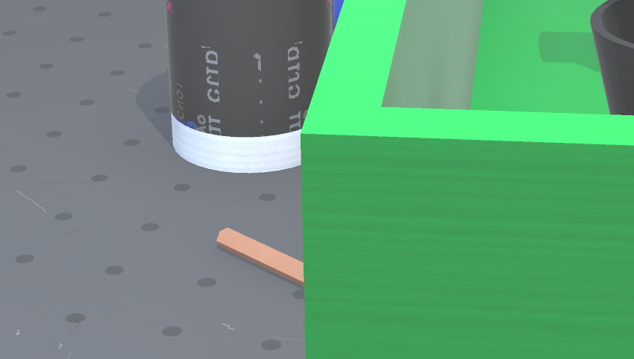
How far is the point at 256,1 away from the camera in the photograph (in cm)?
64.4

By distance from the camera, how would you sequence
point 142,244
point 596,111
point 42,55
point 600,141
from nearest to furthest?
1. point 600,141
2. point 142,244
3. point 596,111
4. point 42,55

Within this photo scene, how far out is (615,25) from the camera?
540 millimetres

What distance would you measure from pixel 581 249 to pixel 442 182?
0.026m

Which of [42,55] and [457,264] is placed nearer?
[457,264]

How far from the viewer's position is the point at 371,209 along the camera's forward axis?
29.5 cm

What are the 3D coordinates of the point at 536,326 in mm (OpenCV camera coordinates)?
(37, 25, 300)

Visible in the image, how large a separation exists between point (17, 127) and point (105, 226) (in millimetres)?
100

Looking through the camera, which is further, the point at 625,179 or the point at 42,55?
the point at 42,55

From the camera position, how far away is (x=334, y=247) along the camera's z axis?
11.76 inches

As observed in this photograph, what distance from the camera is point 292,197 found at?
65.5cm

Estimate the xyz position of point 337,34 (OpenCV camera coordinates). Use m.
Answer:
(0.004, -0.027, 0.331)

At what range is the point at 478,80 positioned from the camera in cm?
74.6

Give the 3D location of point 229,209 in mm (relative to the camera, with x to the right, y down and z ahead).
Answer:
(-32, 11, 647)

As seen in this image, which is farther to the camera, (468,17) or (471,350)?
(468,17)

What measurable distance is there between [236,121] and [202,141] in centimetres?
1.8

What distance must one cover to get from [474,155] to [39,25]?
0.561 meters

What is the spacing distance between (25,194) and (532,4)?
11.18 inches

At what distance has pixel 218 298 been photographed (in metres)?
0.587

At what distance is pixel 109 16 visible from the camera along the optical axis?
0.833 meters

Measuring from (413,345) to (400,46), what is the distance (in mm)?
63

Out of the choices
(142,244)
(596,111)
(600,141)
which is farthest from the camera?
(596,111)

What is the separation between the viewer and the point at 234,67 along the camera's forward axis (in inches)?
25.81
